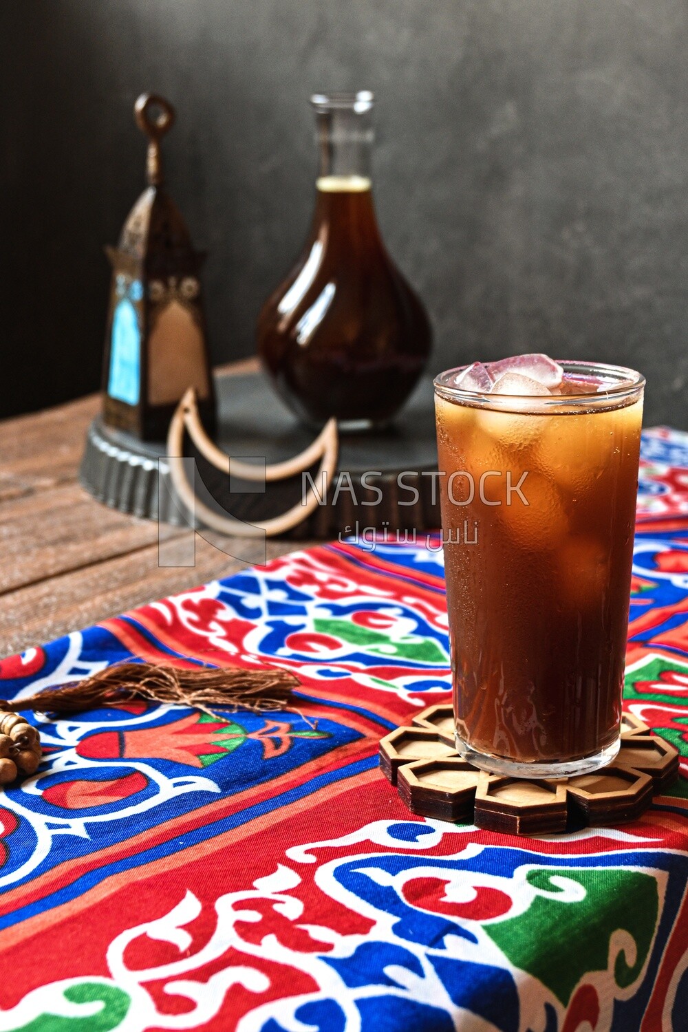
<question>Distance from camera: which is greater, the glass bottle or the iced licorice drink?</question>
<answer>glass bottle</answer>
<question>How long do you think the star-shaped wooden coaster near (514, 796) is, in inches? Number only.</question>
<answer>4.1</answer>
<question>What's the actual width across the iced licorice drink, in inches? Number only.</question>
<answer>2.6</answer>
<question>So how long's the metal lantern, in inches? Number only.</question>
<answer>7.3</answer>
